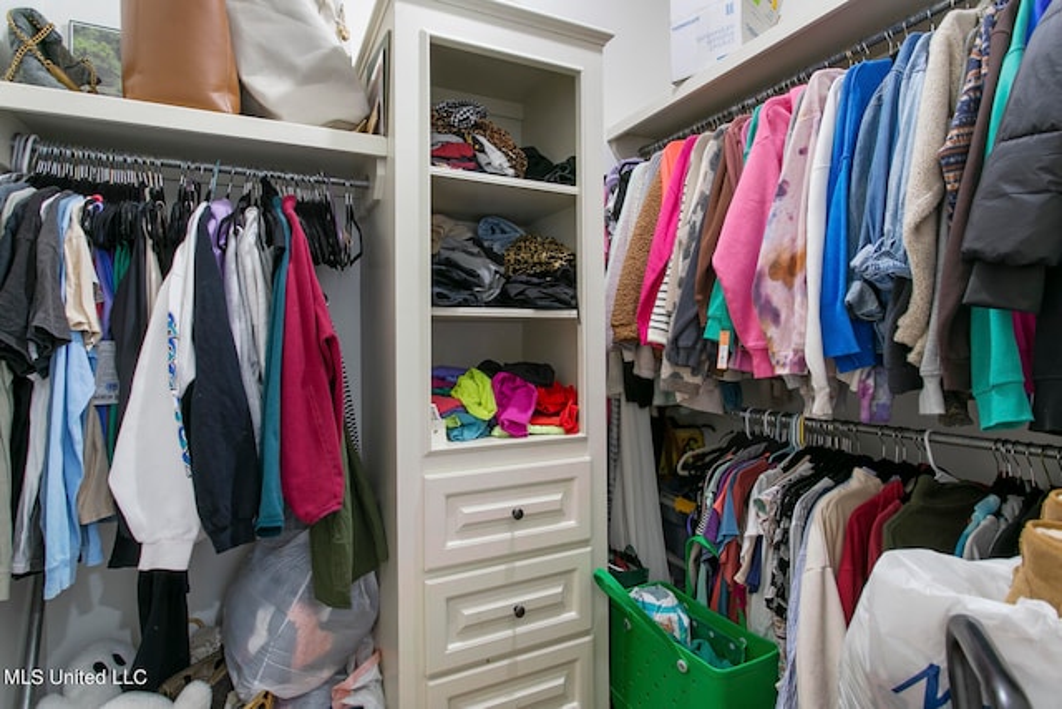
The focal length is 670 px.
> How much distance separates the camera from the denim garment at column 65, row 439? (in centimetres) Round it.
about 135 cm
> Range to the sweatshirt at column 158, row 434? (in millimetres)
about 1353 mm
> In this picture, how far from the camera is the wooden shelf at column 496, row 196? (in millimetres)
about 1767 mm
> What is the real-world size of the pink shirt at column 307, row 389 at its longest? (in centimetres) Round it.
about 70 cm
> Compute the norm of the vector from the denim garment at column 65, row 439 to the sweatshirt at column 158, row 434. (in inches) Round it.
about 7 in
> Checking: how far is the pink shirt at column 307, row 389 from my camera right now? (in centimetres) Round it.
about 143 cm
